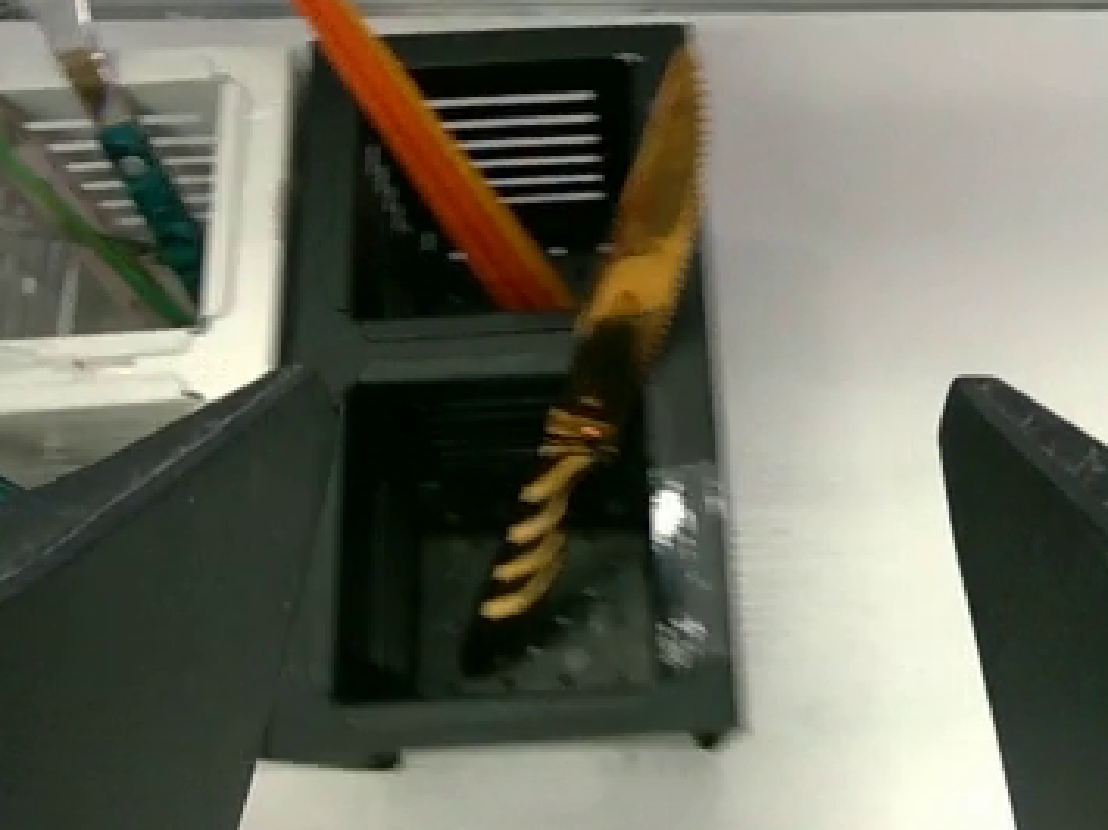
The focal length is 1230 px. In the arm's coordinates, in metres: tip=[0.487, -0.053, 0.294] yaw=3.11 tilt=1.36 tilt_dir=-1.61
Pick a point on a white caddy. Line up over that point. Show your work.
White caddy: at (241, 195)
Spot straight below the gripper: (637, 691)
Error right in the image ≈ -0.104 m
Error up in the image ≈ 0.106 m
Image right, in the arm's axes = (cos(yaw), sin(yaw)) = (cos(3.11), sin(3.11)) = (-1.000, 0.032)
Image up, in the arm's axes = (-sin(yaw), cos(yaw)) = (-0.032, -1.000)
Move = error right * image right + error up * image up = -0.104 * (-1.000, 0.032) + 0.106 * (-0.032, -1.000) = (0.101, -0.109) m
Target = tip + move = (0.487, -0.053) + (0.101, -0.109) = (0.588, -0.162) m
Length of the move = sqrt(0.101^2 + (-0.109)^2) = 0.149 m
Lined up before moving (within 0.02 m)? 0.149 >= 0.02, so no
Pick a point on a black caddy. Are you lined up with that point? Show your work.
Black caddy: at (710, 432)
Spot straight below the gripper: (637, 691)
Error right in the image ≈ 0.017 m
Error up in the image ≈ 0.045 m
Image right, in the arm's axes = (cos(yaw), sin(yaw)) = (cos(3.11), sin(3.11)) = (-1.000, 0.032)
Image up, in the arm's axes = (-sin(yaw), cos(yaw)) = (-0.032, -1.000)
Move = error right * image right + error up * image up = 0.017 * (-1.000, 0.032) + 0.045 * (-0.032, -1.000) = (-0.018, -0.044) m
Target = tip + move = (0.487, -0.053) + (-0.018, -0.044) = (0.469, -0.097) m
Length of the move = sqrt((-0.018)^2 + (-0.044)^2) = 0.048 m
Lined up (within 0.02 m)? 0.048 >= 0.02, so no
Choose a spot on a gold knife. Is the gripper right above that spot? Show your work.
Gold knife: at (616, 338)
Spot straight below the gripper: (637, 691)
Error right in the image ≈ -0.006 m
Error up in the image ≈ 0.060 m
Image right, in the arm's axes = (cos(yaw), sin(yaw)) = (cos(3.11), sin(3.11)) = (-1.000, 0.032)
Image up, in the arm's axes = (-sin(yaw), cos(yaw)) = (-0.032, -1.000)
Move = error right * image right + error up * image up = -0.006 * (-1.000, 0.032) + 0.060 * (-0.032, -1.000) = (0.004, -0.060) m
Target = tip + move = (0.487, -0.053) + (0.004, -0.060) = (0.491, -0.113) m
Length of the move = sqrt(0.004^2 + (-0.060)^2) = 0.060 m
Lined up (within 0.02 m)? 0.060 >= 0.02, so no
